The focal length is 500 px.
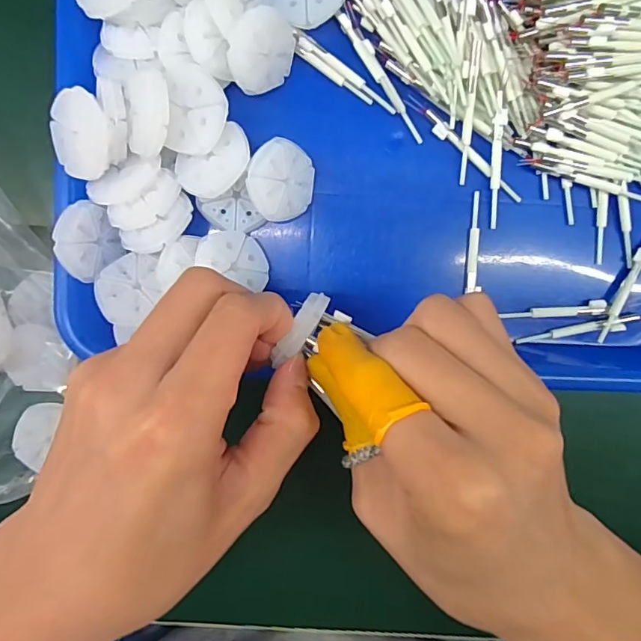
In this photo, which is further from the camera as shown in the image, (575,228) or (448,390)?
(575,228)

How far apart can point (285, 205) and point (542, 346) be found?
158 millimetres

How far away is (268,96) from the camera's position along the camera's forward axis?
25.1 centimetres

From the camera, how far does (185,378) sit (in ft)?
0.517

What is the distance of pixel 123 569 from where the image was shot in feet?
0.549

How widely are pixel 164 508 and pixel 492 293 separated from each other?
19.0 cm

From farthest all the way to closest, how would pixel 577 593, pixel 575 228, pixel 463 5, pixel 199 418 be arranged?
1. pixel 575 228
2. pixel 463 5
3. pixel 577 593
4. pixel 199 418

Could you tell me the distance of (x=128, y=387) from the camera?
0.159 metres

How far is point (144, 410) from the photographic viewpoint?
15.4 centimetres

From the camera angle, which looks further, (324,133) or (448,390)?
(324,133)

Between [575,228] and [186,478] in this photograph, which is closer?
[186,478]

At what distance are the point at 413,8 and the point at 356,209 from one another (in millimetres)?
100

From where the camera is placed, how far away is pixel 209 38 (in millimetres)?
229

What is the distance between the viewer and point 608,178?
0.249 m

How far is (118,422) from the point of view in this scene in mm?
155

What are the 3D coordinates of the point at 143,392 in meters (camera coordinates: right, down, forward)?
(-0.054, 0.021, 0.158)

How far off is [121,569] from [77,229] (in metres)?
0.149

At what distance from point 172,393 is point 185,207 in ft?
0.389

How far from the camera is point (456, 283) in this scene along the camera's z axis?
26.4cm

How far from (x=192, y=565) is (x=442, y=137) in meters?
0.223

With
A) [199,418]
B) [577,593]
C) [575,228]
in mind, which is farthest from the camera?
[575,228]

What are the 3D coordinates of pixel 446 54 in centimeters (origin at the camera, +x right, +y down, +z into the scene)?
(6.2, -13.1, 23.4)

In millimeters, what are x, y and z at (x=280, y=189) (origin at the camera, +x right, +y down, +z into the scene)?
(-19, -65, 241)
